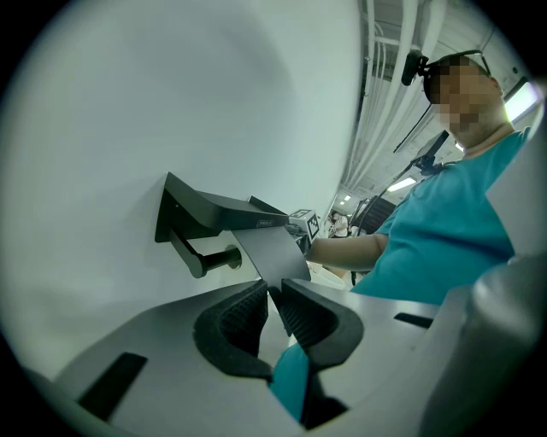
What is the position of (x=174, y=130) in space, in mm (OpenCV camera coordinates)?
(-106, -95, 102)

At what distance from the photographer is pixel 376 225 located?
3.366 m

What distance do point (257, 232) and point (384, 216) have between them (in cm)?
471.5

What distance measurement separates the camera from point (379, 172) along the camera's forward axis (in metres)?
2.658

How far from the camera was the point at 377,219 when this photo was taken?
3413 millimetres

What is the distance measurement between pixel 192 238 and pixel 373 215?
469.5 cm

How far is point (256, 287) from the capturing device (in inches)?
3.41

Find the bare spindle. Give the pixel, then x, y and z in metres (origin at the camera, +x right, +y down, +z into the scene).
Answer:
(214, 259), at (-0.071, 0.048, 0.143)

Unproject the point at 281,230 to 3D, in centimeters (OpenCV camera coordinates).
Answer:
(1.2, 1.7, 19.2)

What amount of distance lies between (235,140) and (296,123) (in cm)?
20.9

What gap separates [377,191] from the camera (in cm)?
349.1

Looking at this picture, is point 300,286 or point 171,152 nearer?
point 300,286

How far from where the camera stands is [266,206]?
0.259 meters

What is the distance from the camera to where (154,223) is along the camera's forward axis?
0.129m

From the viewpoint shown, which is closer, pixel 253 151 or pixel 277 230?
pixel 277 230

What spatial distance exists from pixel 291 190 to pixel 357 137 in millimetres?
1978

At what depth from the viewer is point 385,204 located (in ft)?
11.136

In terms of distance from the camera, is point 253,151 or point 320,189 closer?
point 253,151
